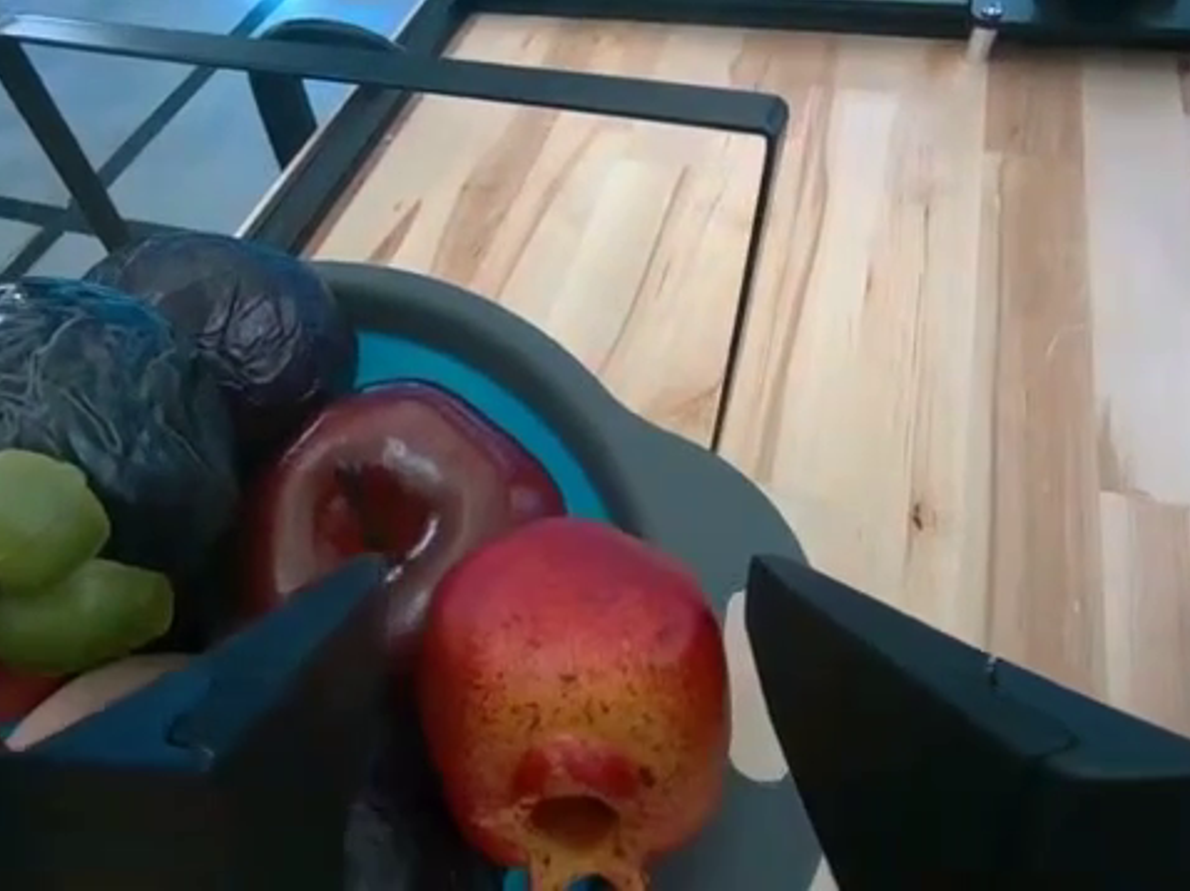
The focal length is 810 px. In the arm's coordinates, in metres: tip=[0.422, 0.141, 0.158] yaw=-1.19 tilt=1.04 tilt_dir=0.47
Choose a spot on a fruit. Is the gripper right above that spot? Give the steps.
Fruit: at (571, 653)
Going straight down, the gripper lands at: (583, 592)
Gap right in the image ≈ -0.002 m
Gap up in the image ≈ -0.012 m
Image right, in the arm's axes = (cos(yaw), sin(yaw)) = (cos(-1.19), sin(-1.19)) = (0.372, -0.928)
Image up, in the arm's axes = (-sin(yaw), cos(yaw)) = (0.928, 0.372)
Move = gap right · image right + gap up · image up = -0.002 · (0.372, -0.928) + (-0.012) · (0.928, 0.372) = (-0.012, -0.003) m
New position = tip + move = (0.422, 0.141) + (-0.012, -0.003) = (0.410, 0.138) m
Distance to move = √((-0.012)² + (-0.003)²) = 0.012 m
Lined up (within 0.02 m)? 0.012 < 0.02, so yes
